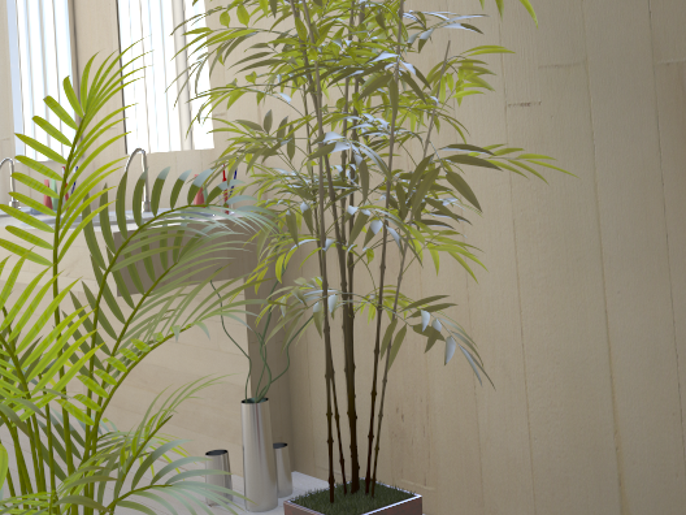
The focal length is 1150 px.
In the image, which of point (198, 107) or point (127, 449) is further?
point (198, 107)

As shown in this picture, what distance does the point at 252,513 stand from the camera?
324 centimetres

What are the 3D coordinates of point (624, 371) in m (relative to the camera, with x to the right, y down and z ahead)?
(0.60, 0.24, 2.48)

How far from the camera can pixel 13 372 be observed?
1.99 m

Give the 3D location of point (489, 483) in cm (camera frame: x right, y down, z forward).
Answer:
(36, 54, 288)

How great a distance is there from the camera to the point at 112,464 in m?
2.01

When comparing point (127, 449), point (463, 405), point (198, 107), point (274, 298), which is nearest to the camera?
point (127, 449)

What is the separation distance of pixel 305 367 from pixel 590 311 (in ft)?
3.83

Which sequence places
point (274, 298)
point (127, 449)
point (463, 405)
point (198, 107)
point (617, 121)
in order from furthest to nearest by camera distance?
point (198, 107) → point (274, 298) → point (463, 405) → point (617, 121) → point (127, 449)

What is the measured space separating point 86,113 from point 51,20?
10.3 feet

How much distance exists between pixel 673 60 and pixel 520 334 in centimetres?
78

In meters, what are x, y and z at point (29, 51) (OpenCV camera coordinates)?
(-1.33, -0.88, 4.91)

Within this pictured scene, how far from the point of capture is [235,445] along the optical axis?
3592 mm

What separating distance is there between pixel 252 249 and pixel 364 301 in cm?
103

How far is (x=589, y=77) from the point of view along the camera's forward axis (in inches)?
96.1

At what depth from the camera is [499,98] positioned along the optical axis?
2.67 m

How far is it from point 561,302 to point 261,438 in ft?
3.34

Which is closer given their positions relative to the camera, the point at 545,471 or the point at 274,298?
the point at 545,471

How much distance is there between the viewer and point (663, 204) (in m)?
2.33

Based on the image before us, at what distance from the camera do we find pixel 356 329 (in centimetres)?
325

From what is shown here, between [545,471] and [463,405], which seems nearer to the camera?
[545,471]

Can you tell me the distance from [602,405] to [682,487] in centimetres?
25

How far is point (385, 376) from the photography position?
7.68 feet
